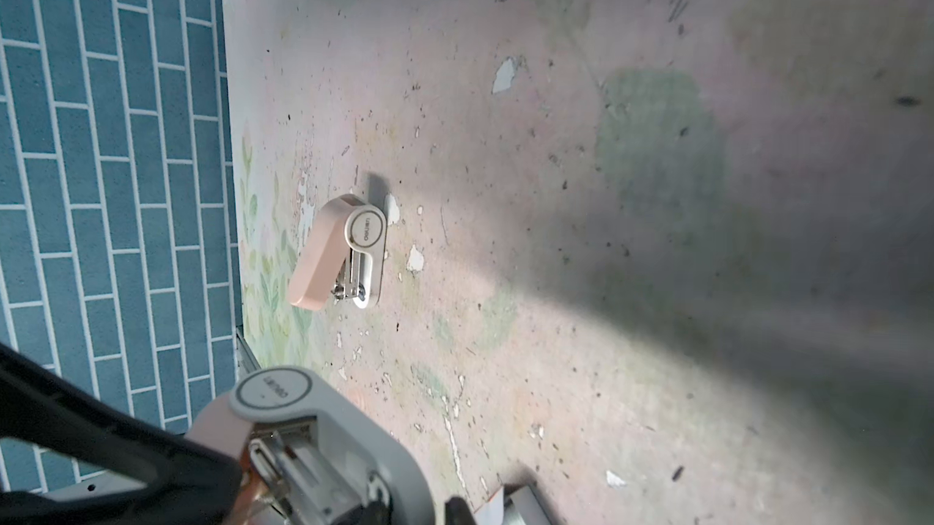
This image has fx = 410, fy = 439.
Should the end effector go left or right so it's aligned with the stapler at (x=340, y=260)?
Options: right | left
left
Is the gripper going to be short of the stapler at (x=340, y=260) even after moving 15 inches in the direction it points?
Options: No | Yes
No
